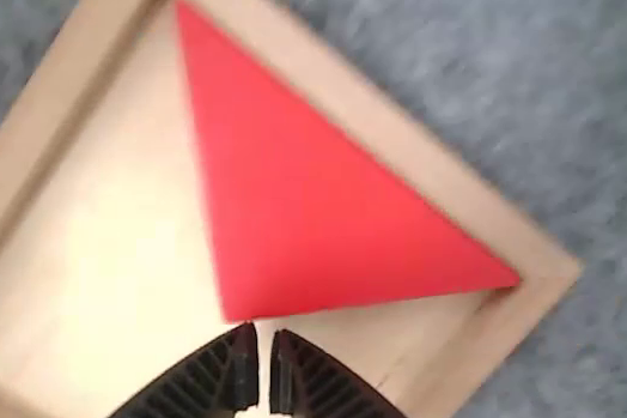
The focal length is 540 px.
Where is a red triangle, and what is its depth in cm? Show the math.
Position in the image: (317, 228)
Endpoints: (221, 296), (349, 140)
Size in pixels = √((349 − 221)² + (296 − 140)²) = 202 px
True size ≈ 4.5 cm
Distance from the camera = focal length × true size / size in pixels = 540 × 4.5 / 202 = 12.0 cm
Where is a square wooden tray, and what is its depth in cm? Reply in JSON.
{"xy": [59, 288], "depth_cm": 13.0}
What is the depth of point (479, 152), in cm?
12.6
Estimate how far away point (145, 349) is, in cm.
13.5
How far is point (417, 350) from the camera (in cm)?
13.7
